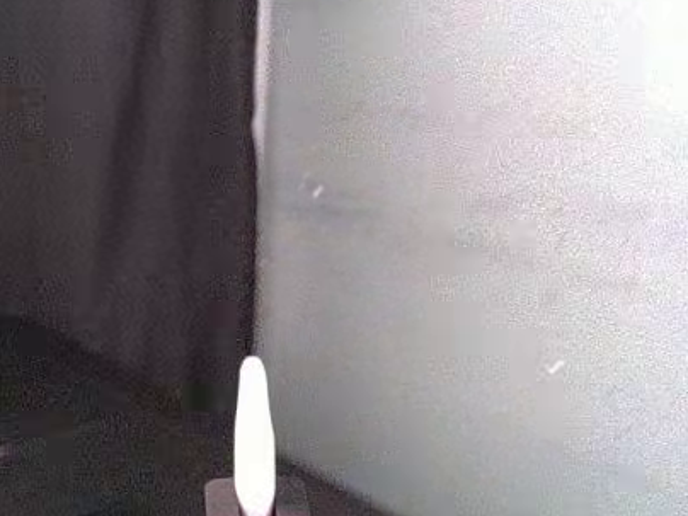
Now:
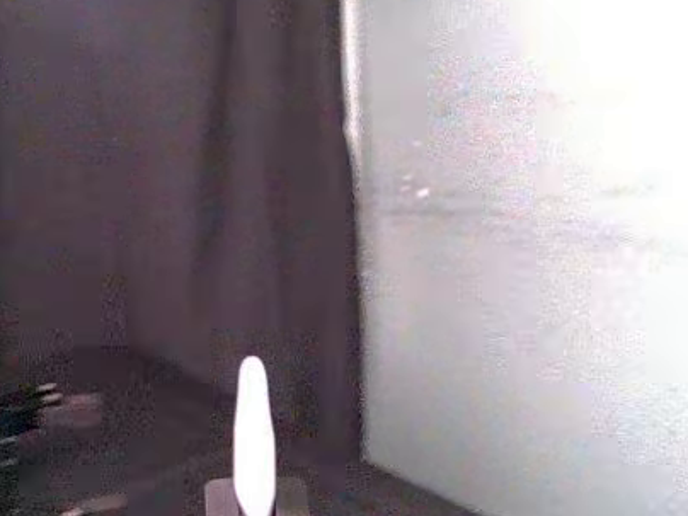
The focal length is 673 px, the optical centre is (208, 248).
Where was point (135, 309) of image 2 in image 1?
[38, 283]
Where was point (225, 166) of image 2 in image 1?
[136, 151]
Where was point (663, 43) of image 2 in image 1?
[525, 78]
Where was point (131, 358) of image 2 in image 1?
[31, 330]
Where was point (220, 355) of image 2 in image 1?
[117, 330]
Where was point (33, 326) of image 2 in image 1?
out of view
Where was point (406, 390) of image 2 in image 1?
[290, 374]
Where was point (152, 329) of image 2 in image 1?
[54, 304]
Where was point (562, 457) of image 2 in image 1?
[419, 439]
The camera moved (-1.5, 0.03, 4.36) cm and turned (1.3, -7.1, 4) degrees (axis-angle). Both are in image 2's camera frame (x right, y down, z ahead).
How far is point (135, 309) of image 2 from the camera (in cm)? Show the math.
Match in image 1: (38, 283)
Lens distortion: small
Corrected for the turn = (38, 283) rotated by (-1.3, 7.1, -4) degrees = (127, 306)
Shift in x = 127 - 135 = -8 px, too small to triangulate
Depth by eye ≈ 90.1 cm
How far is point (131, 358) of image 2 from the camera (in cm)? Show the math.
Match in image 1: (31, 330)
Lens distortion: small
Corrected for the turn = (31, 330) rotated by (-1.3, 7.1, -4) degrees = (124, 352)
Shift in x = 124 - 131 = -7 px, too small to triangulate
Depth by eye ≈ 84.9 cm
